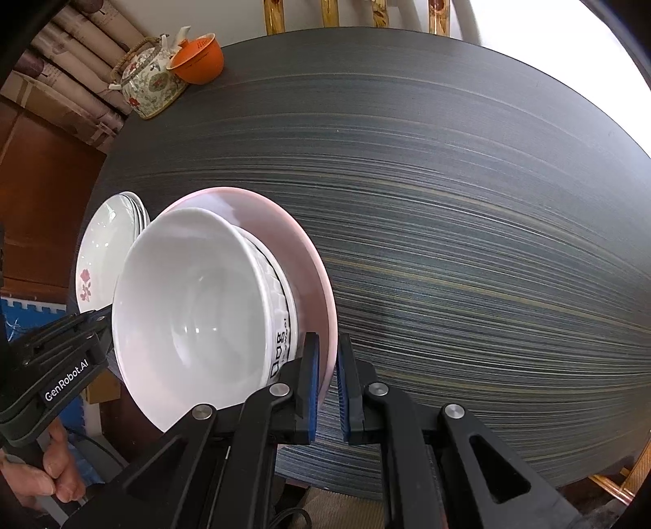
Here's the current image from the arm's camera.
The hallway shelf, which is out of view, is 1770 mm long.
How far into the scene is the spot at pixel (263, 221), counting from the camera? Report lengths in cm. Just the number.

12.2

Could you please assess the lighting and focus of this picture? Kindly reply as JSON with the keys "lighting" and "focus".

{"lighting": "bright, with a very bright area at the top right", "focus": "mostly sharp"}

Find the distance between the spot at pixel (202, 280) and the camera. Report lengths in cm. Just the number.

14.5

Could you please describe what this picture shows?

A wide-angle view shows a dark streaked table with stacked dishes, a patterned teapot and an orange cup near its edge, with black gripper parts in the foreground.

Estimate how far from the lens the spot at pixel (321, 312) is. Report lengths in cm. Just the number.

11.6

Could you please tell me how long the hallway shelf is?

The hallway shelf is 1770 mm long.

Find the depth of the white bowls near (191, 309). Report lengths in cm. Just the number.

14.7

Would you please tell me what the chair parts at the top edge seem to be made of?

They seem to be made of light-coloured wood.

